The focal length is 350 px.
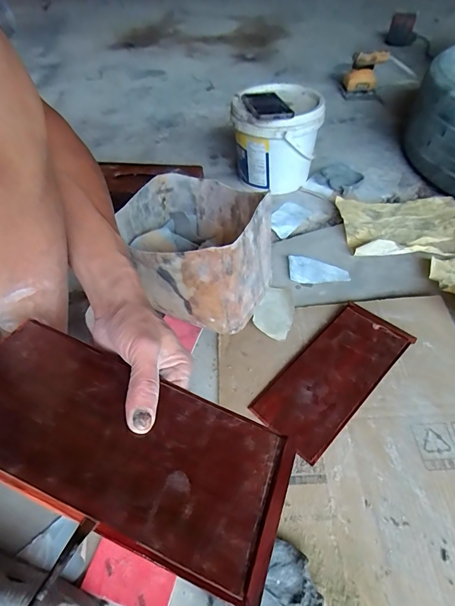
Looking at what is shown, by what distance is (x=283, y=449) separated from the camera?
0.906ft

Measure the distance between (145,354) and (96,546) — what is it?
29.8cm

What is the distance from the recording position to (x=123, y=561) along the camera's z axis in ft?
1.305

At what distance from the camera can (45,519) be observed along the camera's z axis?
0.447m

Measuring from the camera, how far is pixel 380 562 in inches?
15.06

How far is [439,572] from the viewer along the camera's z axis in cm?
37.4

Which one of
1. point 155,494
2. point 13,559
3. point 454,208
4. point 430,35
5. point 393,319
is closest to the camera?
point 155,494

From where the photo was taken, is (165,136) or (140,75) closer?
(165,136)

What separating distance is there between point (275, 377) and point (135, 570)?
0.953 feet

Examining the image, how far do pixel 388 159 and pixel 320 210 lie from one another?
0.279 metres

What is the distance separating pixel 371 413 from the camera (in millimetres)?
481

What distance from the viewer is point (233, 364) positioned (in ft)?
1.803

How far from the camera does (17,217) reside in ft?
0.842

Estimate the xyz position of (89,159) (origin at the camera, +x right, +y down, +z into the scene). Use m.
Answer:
(-0.144, -0.151, 0.364)

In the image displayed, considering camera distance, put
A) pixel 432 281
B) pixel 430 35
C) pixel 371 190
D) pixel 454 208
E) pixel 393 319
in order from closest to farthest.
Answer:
pixel 393 319, pixel 432 281, pixel 454 208, pixel 371 190, pixel 430 35

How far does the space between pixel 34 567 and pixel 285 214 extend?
0.731m

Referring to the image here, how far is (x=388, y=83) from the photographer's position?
3.804ft

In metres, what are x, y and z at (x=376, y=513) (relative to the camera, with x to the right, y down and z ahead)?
(0.176, 0.248, 0.410)

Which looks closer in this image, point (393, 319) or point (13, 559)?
point (13, 559)

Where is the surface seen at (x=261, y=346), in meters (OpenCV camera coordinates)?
(0.055, 0.071, 0.564)

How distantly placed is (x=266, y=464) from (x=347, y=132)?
1001mm

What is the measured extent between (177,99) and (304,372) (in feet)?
3.846

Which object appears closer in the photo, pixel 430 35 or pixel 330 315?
pixel 330 315
